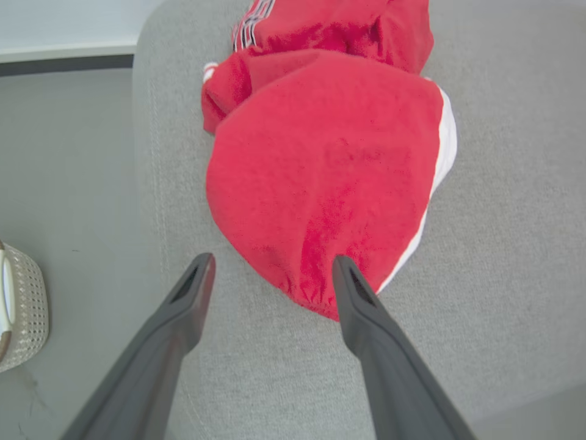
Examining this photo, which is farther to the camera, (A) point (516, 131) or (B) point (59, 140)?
(B) point (59, 140)

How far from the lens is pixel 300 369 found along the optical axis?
0.231 metres

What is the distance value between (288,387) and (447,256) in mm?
173

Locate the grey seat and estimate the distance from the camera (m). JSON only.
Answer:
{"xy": [527, 183], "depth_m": 0.289}

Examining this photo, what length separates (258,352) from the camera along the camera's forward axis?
23.7cm

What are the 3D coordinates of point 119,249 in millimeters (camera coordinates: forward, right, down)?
(566, -343, 58)

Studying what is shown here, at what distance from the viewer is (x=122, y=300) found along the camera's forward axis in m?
0.537

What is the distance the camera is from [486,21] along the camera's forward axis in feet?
1.181

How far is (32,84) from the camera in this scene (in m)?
0.645

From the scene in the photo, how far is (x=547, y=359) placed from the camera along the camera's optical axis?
240 mm

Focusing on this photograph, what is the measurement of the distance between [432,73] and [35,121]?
76.8cm

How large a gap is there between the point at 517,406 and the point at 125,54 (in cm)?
84.0

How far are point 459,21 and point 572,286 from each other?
300 mm

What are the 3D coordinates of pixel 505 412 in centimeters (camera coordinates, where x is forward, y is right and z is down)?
(23.1, 17.2, 15.6)

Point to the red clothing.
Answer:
(326, 159)

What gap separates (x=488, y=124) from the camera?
305mm

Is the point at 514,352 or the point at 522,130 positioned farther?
the point at 522,130

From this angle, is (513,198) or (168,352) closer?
(168,352)

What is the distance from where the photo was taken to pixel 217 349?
0.784 feet
